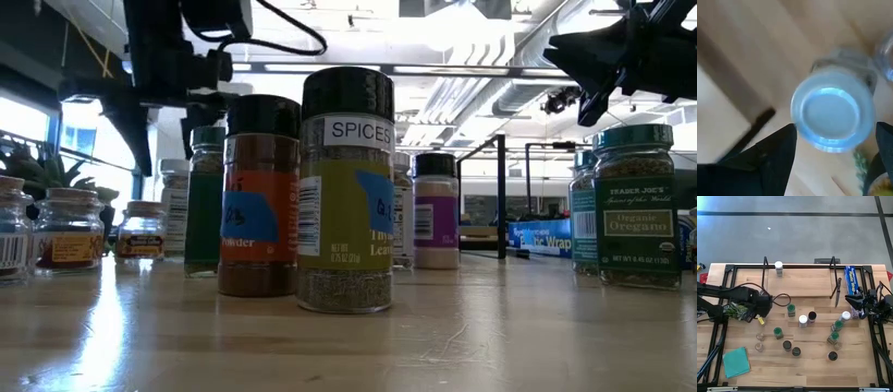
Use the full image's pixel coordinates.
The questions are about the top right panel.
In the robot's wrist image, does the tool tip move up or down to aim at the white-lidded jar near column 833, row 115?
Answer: Up
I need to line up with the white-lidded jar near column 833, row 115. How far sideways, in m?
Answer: Left 0.004 m
